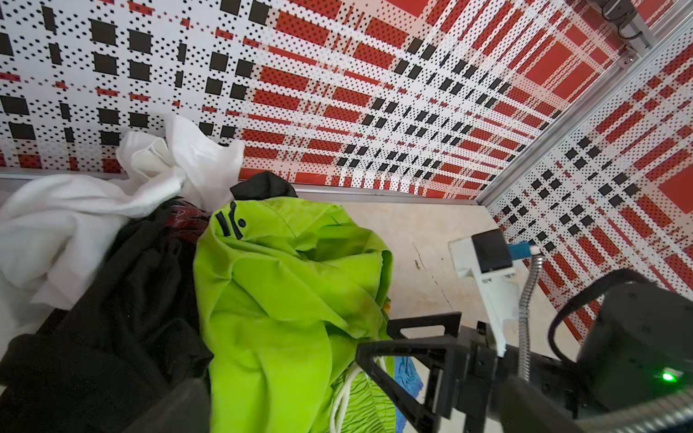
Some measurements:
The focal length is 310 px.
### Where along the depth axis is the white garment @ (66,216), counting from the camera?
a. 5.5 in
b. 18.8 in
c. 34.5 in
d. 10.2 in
d

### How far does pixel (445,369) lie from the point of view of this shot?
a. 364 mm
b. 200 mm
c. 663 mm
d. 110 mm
b

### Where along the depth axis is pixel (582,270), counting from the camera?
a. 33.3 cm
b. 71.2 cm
b

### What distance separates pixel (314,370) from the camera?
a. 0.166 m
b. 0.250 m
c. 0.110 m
b

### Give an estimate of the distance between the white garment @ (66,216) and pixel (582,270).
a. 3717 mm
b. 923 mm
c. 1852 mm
b

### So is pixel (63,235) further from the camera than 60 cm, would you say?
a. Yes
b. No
b

